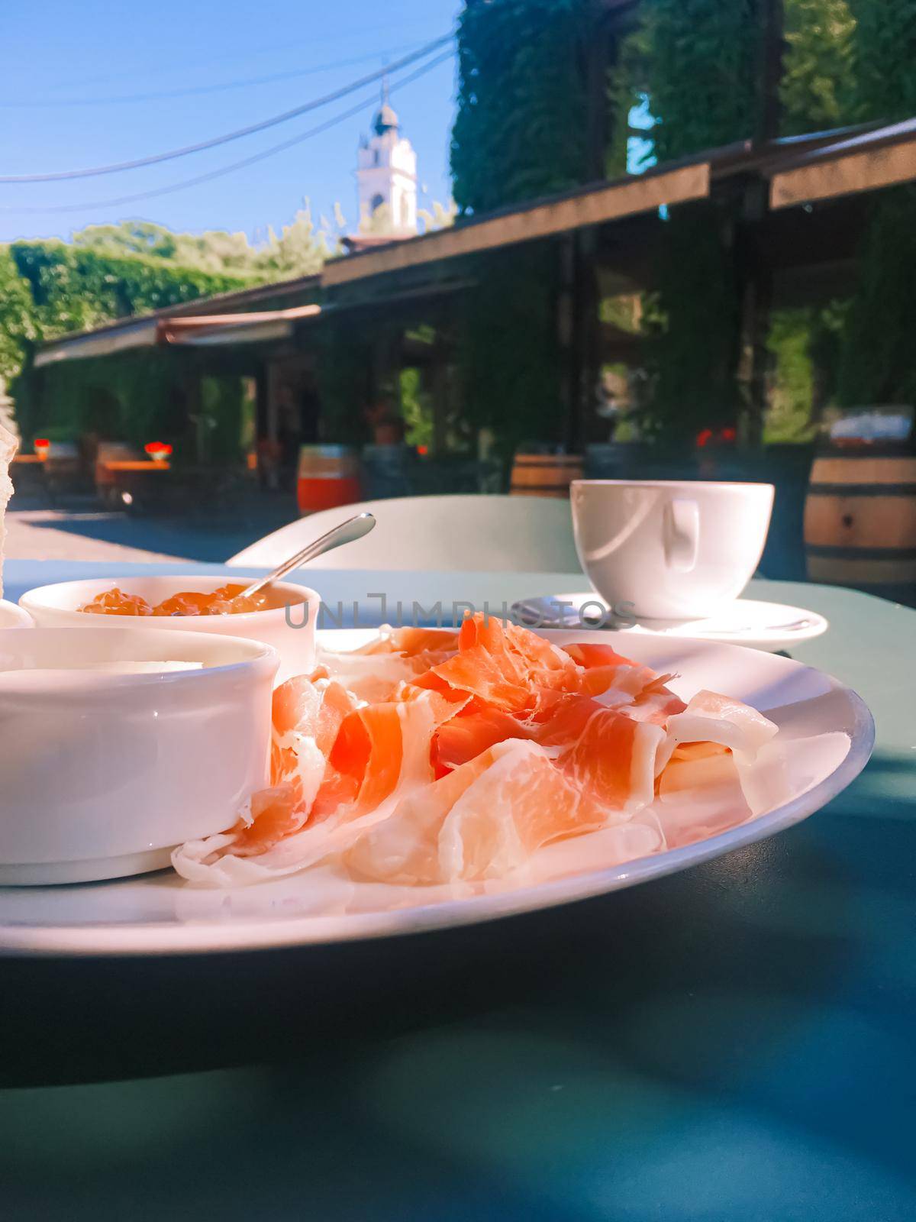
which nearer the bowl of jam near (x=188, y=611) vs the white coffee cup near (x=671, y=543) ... bowl of jam
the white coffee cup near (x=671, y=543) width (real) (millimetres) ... 79
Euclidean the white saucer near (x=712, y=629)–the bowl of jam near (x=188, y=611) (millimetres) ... 209
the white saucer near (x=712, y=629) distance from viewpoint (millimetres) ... 577
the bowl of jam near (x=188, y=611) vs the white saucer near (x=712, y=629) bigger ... white saucer
